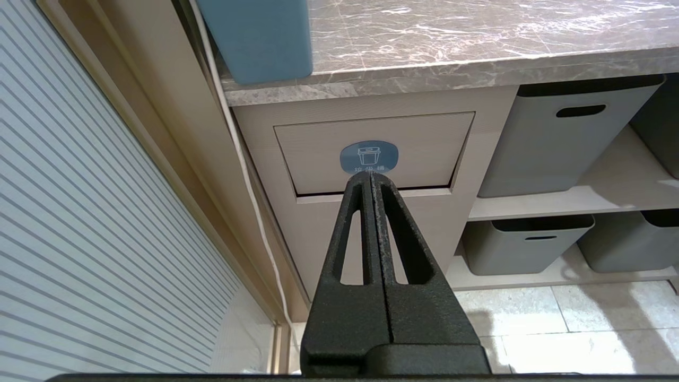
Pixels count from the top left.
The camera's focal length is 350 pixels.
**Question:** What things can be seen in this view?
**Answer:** A black gripper, a cabinet with a flap and a blue sticker, a marbled countertop, a blue container, grey bins on shelves, a white cable, a striped panel and a tiled floor.

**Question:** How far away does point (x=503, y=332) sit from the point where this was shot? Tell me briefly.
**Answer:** The image puts point (x=503, y=332) at a depth of 1043mm.

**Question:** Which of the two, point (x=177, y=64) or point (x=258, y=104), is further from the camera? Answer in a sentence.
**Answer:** Of point (x=177, y=64) and point (x=258, y=104), the more remote from the camera is point (x=258, y=104).

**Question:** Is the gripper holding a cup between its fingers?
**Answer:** No, it isn't.

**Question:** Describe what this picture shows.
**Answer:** A black gripper points toward a light cabinet flap marked with a blue oval sticker, beneath a marbled counter and beside shelves of grey bins.

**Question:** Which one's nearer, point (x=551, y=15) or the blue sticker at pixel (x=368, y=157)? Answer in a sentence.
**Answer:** Of point (x=551, y=15) and the blue sticker at pixel (x=368, y=157), nearest the camera position is point (x=551, y=15).

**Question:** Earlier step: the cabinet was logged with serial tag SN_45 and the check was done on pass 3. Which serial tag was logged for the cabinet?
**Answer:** SN_45

